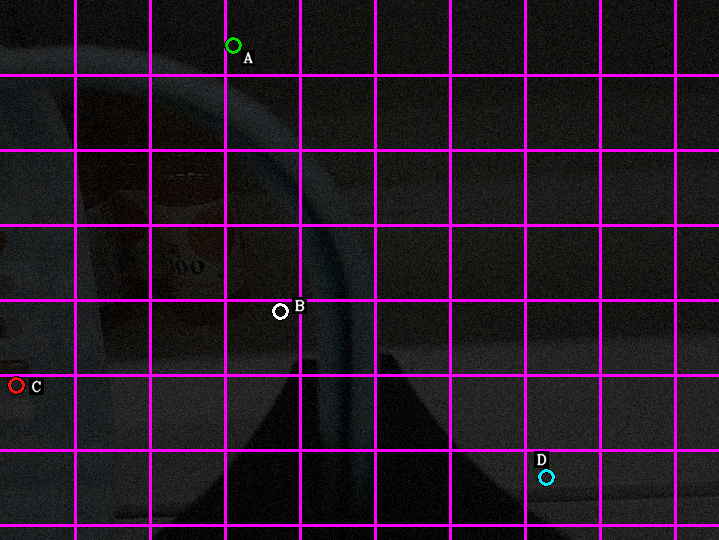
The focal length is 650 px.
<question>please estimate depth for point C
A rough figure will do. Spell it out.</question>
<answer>Two hundred forty-two millimetres.</answer>
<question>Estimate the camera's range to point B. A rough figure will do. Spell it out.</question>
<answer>Five hundred twenty-seven millimetres.</answer>
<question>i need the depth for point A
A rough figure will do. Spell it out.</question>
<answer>Five hundred eighty-two millimetres.</answer>
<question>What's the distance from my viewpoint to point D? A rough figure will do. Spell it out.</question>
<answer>Three hundred sixty-four millimetres.</answer>
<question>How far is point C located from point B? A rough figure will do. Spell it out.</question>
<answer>Two hundred ninety-three millimetres.</answer>
